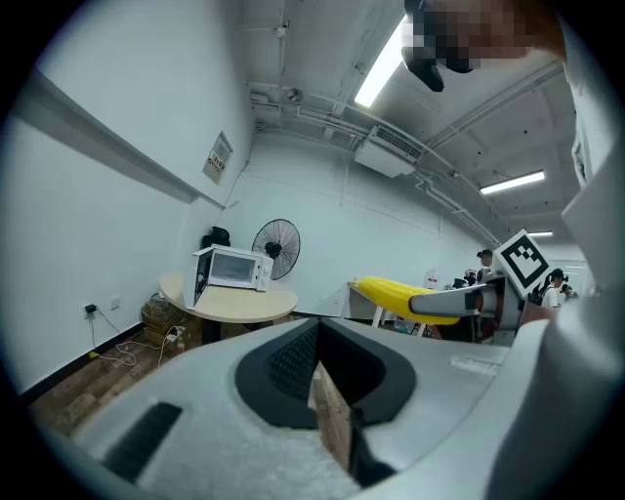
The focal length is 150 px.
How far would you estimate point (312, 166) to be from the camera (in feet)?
7.91

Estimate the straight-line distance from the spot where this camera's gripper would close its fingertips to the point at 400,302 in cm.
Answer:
13.8

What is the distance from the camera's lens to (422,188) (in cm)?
246.0

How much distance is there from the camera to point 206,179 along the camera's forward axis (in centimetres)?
138.8

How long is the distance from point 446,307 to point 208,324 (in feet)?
3.81

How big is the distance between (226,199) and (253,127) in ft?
4.36

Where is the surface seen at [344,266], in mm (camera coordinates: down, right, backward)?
(329, 505, -2516)

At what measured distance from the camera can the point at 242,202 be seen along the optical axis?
2.21 metres

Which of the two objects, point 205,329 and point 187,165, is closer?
point 205,329

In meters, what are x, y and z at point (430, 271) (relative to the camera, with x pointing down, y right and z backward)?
(0.566, 2.618, -2.842)

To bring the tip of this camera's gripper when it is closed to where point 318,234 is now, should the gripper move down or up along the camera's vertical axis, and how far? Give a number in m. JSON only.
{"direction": "up", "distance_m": 0.259}

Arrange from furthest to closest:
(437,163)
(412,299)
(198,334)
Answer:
1. (437,163)
2. (198,334)
3. (412,299)

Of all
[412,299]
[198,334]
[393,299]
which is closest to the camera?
[412,299]

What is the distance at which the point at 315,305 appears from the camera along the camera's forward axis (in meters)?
2.45

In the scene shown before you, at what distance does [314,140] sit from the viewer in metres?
2.32

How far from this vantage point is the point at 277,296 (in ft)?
3.43

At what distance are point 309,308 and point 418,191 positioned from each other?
3379mm

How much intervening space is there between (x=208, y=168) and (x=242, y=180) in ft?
2.78

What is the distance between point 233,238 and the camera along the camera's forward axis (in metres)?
2.18

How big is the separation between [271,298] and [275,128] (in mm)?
2685

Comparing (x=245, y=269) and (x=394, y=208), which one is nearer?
(x=245, y=269)

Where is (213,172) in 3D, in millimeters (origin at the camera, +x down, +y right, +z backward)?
(-925, -1254, -1495)

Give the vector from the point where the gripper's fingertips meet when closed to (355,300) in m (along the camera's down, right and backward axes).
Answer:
(0.918, 0.737, -2.444)

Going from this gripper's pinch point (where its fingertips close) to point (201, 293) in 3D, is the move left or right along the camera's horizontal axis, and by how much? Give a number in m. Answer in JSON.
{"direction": "left", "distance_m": 0.620}

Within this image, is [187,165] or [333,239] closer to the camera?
[187,165]

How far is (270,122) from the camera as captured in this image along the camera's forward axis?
202.0cm

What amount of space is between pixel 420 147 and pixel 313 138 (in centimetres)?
183.9
